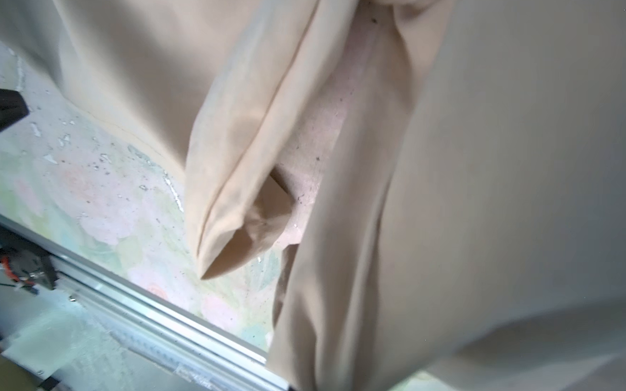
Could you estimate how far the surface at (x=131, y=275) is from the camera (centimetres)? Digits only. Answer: 27.8
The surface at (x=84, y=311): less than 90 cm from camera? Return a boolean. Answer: true
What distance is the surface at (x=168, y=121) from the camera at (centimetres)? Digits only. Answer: 15.2
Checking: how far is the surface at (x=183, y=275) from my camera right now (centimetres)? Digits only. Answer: 24.6
